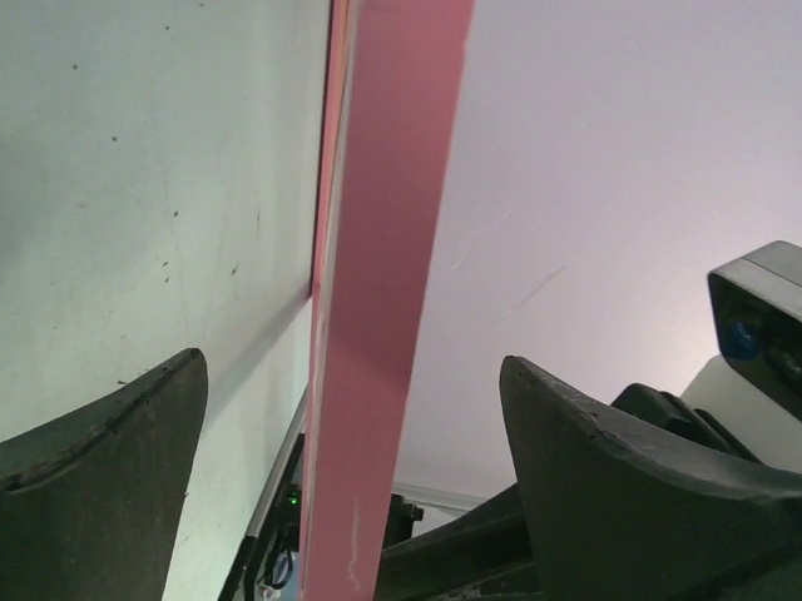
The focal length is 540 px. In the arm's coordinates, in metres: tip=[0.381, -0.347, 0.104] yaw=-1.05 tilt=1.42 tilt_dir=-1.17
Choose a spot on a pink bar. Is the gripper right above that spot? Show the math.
Pink bar: pixel (410, 31)
Going straight down, the gripper lands at: (42, 323)
Error right in the image ≈ 0.024 m
Error up in the image ≈ 0.083 m
Image right, in the arm's axes = (cos(yaw), sin(yaw)) = (cos(-1.05), sin(-1.05)) = (0.498, -0.867)
Image up, in the arm's axes = (-sin(yaw), cos(yaw)) = (0.867, 0.498)
Move = error right × image right + error up × image up = 0.024 × (0.498, -0.867) + 0.083 × (0.867, 0.498) = (0.084, 0.021) m
Goal = tip + move = (0.381, -0.347) + (0.084, 0.021) = (0.465, -0.326) m
Length of the move = √(0.084² + 0.021²) = 0.087 m
Lined up (within 0.02 m)? 0.087 ≥ 0.02, so no
